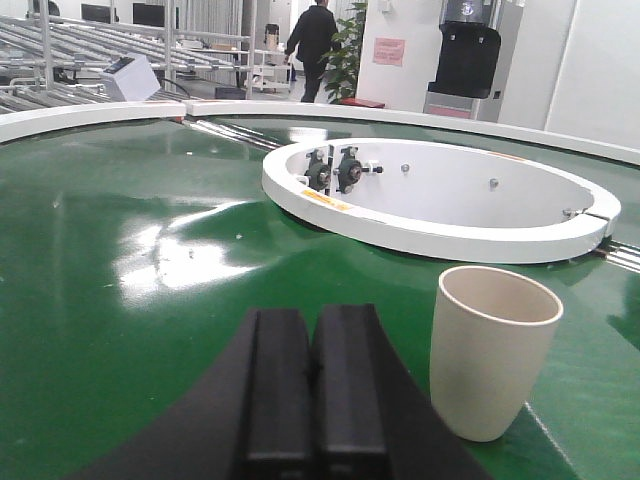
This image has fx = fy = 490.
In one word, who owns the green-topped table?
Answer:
Unknown
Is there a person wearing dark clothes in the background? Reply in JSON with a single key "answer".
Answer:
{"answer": "yes"}
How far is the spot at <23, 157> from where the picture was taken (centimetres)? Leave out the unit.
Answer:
84.1
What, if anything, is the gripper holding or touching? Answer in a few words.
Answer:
Nothing
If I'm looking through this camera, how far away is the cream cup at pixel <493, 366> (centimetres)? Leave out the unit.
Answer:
30.2
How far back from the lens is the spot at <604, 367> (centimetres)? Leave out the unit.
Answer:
42.6
